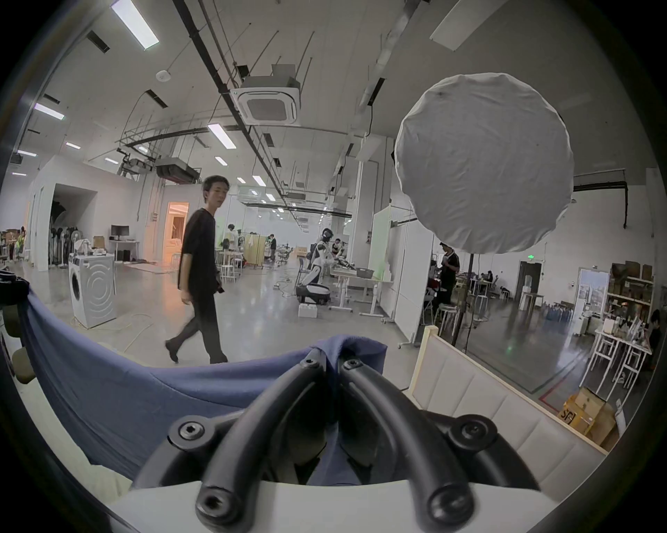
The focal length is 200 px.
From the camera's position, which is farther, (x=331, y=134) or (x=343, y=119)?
(x=331, y=134)

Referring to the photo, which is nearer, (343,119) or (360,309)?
(360,309)

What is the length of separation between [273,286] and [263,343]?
293.3cm

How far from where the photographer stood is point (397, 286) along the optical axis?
10.985ft

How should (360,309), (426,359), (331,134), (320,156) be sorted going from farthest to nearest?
(320,156)
(331,134)
(360,309)
(426,359)

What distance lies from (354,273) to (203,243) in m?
2.967

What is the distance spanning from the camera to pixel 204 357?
5.311 feet

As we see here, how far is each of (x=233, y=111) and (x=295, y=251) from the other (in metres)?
4.921

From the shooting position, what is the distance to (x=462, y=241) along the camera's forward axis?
81.6 centimetres

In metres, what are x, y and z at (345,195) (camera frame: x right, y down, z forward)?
(0.428, -2.614, 6.883)

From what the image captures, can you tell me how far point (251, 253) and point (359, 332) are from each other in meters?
5.084

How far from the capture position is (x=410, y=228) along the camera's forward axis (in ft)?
9.894

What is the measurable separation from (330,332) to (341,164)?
18.674 ft

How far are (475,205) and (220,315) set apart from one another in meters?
3.430

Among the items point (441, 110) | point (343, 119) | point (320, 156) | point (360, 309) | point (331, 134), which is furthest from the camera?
point (320, 156)

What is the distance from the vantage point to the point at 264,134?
5.514m

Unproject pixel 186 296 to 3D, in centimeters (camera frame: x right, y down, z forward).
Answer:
(-101.5, 20.7, 110.5)

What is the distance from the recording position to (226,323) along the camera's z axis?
2.589m

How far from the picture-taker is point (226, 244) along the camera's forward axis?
210.57 inches

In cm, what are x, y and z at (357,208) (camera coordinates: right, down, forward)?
(70.6, -174.4, 572.7)

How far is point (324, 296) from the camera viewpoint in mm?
3924

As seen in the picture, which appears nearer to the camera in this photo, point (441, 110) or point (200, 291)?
point (441, 110)

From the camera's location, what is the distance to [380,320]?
3492mm
